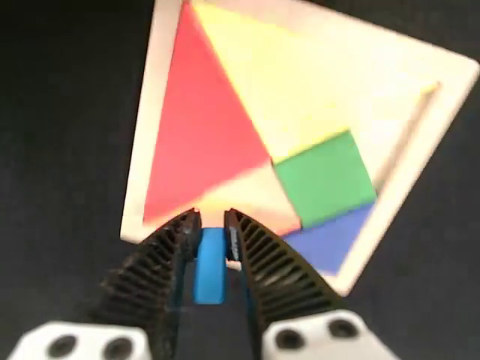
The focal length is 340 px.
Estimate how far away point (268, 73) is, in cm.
13.4
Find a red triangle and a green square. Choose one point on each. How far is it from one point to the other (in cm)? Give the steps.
Red triangle: pixel (208, 142), depth ~ 14.7 cm
Green square: pixel (325, 181), depth ~ 15.6 cm
Difference in the image plane ~ 5.6 cm
Depth difference = 15.6 - 14.7 = 0.9 cm
Total distance = sqrt(difference in the image plane**2 + depth difference**2) = sqrt(5.6**2 + 0.9**2) = 5.7 cm
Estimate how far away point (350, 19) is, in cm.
12.5
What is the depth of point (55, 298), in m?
0.206
